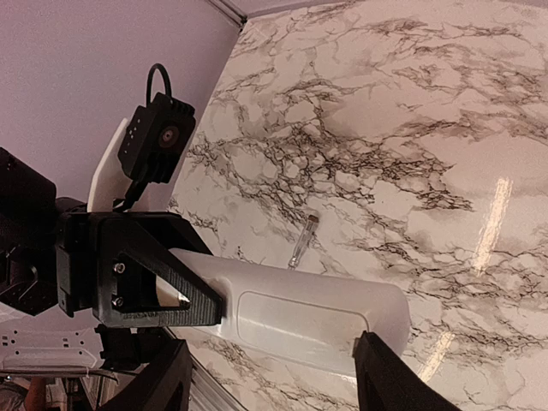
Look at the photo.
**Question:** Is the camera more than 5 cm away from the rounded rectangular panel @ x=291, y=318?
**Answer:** Yes

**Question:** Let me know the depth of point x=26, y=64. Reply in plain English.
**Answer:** 38.7 cm, roughly.

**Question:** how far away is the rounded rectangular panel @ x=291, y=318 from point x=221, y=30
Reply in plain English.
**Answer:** Roughly 74.6 cm.

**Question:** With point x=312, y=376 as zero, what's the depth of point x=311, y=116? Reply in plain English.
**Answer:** Point x=311, y=116 is farther by 9.9 cm.

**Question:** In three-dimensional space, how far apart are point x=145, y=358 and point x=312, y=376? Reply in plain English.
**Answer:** Just about 32.5 cm.

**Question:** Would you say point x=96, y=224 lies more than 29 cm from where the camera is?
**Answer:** No

